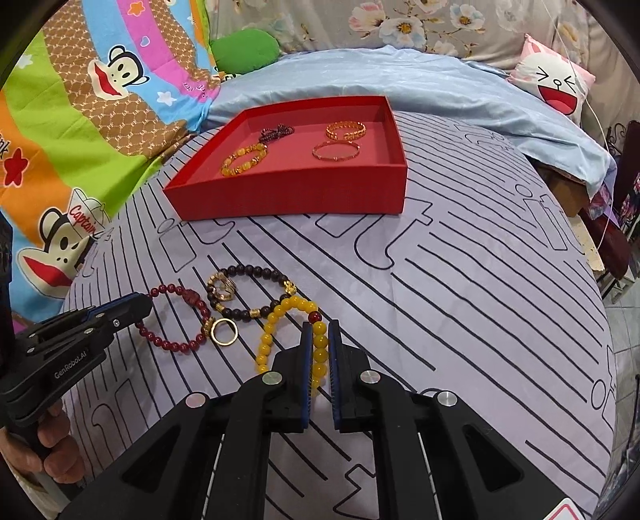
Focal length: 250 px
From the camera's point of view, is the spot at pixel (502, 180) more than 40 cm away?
no
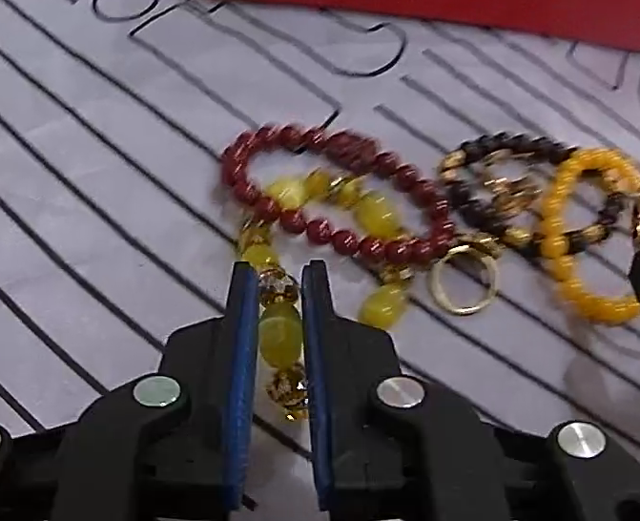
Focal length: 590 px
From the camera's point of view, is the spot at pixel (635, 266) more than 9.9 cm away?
yes
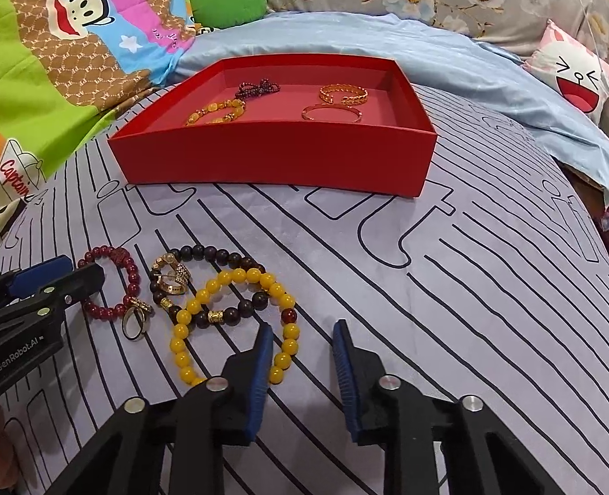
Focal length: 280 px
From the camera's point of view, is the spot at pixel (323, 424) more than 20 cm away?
no
